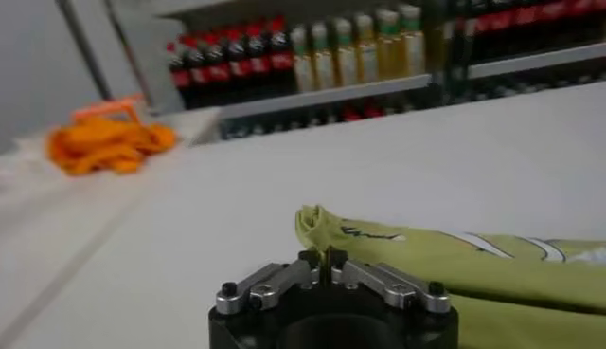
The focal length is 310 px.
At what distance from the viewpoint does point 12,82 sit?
1663 mm

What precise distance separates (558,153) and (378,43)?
735 mm

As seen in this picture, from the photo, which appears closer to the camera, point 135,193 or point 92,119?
point 135,193

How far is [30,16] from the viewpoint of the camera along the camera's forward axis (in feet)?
4.951

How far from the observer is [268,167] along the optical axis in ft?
1.585

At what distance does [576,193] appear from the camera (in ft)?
1.034

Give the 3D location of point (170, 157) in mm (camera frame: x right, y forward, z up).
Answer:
(-252, 592, 41)

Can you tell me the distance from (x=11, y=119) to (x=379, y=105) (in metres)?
2.030

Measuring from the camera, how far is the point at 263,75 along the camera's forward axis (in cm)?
104.1

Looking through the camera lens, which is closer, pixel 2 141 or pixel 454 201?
pixel 454 201

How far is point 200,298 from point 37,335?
0.150 metres

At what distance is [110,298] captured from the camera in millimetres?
305

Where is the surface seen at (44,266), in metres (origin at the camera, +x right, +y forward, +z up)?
(-0.307, 0.368, -0.104)

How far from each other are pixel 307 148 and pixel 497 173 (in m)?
0.273

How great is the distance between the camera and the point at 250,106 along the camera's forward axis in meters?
1.072

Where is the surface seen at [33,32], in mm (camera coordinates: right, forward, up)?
(-1340, 1540, 726)

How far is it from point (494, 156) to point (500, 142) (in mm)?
39

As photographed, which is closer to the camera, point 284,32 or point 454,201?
point 454,201

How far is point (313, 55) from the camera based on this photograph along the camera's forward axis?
3.334 ft

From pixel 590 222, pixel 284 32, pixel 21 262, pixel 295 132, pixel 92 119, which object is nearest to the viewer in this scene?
pixel 590 222

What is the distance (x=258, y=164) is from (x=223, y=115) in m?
0.664

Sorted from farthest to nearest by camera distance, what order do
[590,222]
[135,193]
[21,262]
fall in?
[135,193]
[21,262]
[590,222]

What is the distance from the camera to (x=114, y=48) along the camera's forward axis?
61.23 inches
